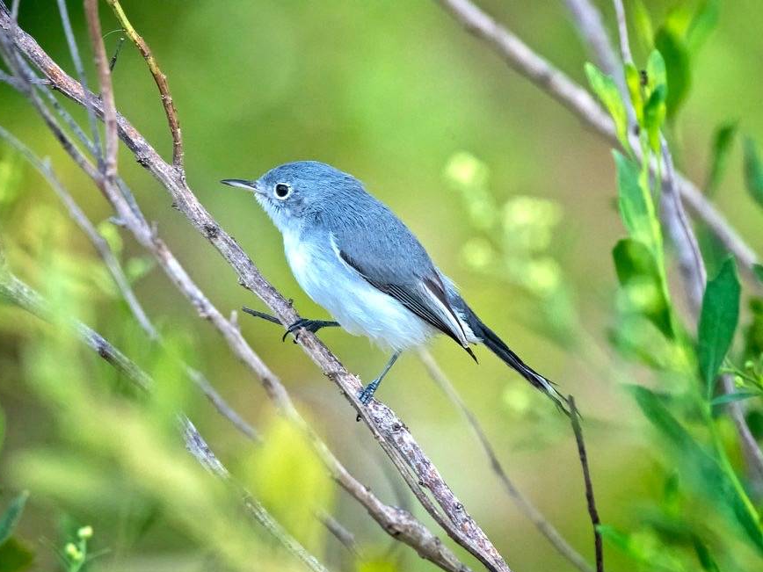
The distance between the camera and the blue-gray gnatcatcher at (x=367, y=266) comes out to 14.9 inches.
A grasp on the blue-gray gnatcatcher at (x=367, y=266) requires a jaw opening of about 1.4 inches.
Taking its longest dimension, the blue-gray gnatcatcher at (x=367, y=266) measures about 4.1 inches.
